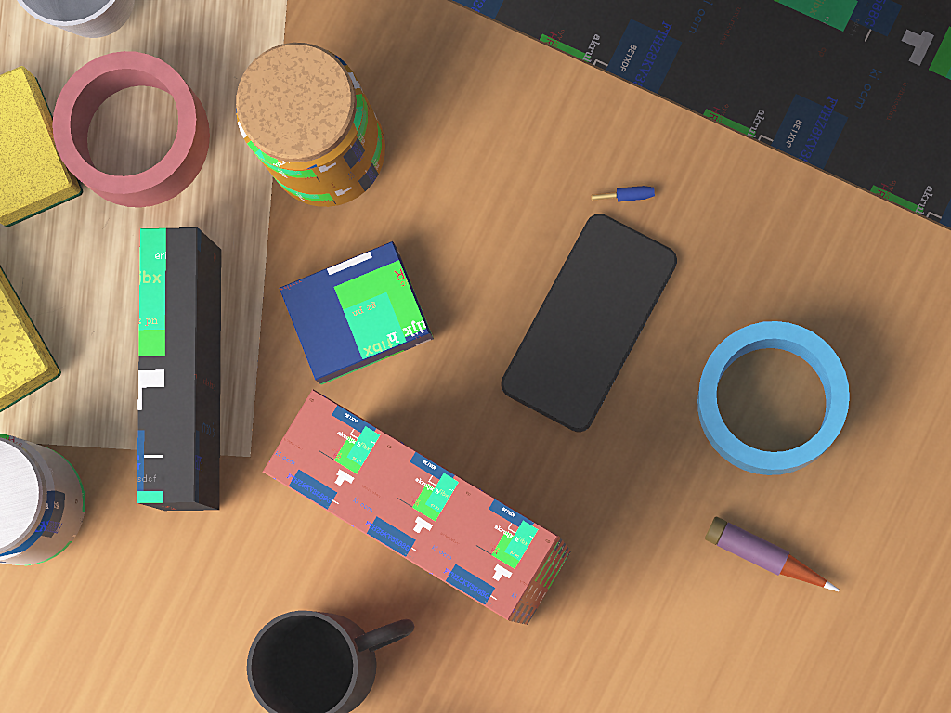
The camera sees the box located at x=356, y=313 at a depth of 1.54 metres.
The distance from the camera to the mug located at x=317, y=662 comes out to 1.54 metres.
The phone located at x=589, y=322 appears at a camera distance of 1.55 metres.
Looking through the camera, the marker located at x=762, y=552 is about 1.51 metres away.
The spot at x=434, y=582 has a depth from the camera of 1.54 metres.
